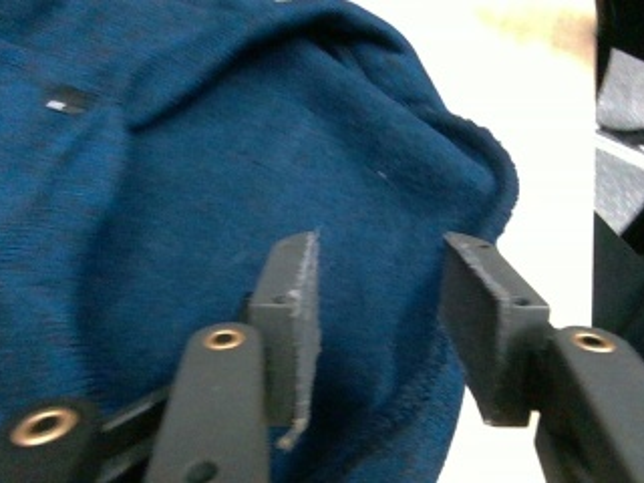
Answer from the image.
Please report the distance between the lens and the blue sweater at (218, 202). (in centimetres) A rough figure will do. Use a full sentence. The estimated depth of the blue sweater at (218, 202) from the camera is 16 centimetres.
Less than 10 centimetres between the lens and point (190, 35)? no
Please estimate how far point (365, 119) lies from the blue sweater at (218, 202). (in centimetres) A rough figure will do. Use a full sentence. The actual distance between point (365, 119) and the blue sweater at (218, 202) is close to 7 centimetres.
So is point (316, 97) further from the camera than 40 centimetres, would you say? no
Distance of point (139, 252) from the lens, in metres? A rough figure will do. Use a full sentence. Measured from the camera, point (139, 252) is 0.14 metres away.
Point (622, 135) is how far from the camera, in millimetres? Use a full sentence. Relative to the camera, point (622, 135) sits at a depth of 1262 millimetres.
